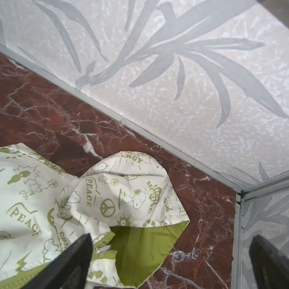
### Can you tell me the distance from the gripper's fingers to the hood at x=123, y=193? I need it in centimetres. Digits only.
24

